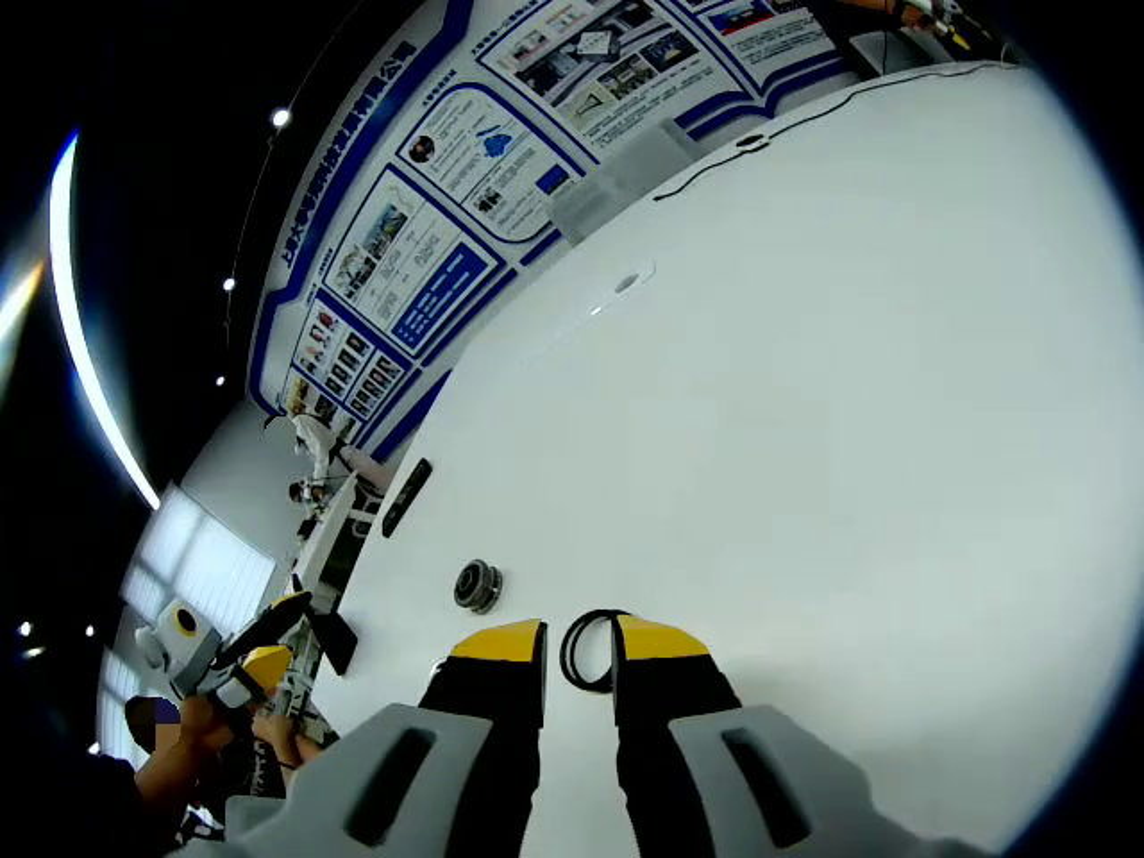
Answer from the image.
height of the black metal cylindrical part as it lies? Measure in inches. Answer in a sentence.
It's 0.8 inches tall.
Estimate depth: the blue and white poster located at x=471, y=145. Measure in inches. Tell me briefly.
Approximately 62.5 inches.
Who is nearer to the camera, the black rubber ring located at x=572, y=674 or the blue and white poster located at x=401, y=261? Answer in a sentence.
The black rubber ring is closest.
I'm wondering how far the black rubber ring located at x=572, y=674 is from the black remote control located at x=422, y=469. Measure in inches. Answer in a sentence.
I get 20.7 inches.
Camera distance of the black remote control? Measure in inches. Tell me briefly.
Estimated at 24.4 inches.
